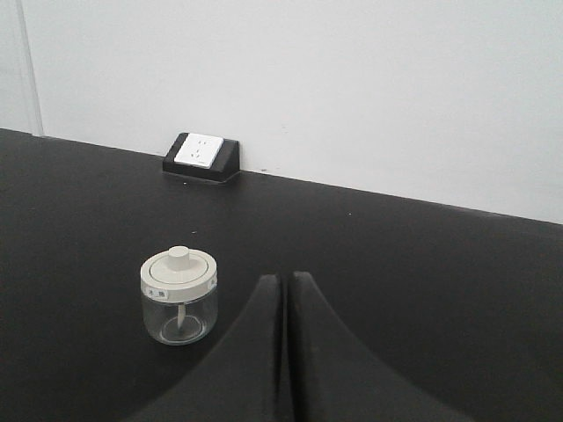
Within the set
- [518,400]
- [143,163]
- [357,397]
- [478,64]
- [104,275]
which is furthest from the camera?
[143,163]

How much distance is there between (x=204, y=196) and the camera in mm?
851

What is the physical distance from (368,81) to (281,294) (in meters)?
0.78

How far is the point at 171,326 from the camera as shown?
0.46 m

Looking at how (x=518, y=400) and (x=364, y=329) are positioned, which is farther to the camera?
(x=364, y=329)

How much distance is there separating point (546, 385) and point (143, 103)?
93.0 cm

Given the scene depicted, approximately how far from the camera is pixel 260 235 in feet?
2.36

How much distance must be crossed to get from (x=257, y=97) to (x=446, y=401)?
2.227ft

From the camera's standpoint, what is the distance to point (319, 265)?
25.26 inches

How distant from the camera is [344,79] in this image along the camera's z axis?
0.85 metres

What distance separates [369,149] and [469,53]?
0.808ft

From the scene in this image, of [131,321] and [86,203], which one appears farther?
[86,203]

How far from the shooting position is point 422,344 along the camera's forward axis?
500 millimetres

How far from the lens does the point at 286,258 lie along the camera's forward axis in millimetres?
655

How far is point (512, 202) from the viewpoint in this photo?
82.9 cm

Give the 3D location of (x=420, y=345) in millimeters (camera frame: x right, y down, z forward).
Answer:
(162, 171, 499)

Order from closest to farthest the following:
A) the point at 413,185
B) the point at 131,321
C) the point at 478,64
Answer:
the point at 131,321, the point at 478,64, the point at 413,185

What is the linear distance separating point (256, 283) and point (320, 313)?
20.06 inches

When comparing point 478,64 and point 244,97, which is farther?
point 244,97

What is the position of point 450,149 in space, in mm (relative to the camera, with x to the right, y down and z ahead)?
(326, -89, 829)

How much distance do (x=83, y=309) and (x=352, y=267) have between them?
0.36 m

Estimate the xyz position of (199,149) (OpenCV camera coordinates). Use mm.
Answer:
(-176, -101, 956)

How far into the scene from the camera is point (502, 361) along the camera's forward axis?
480mm
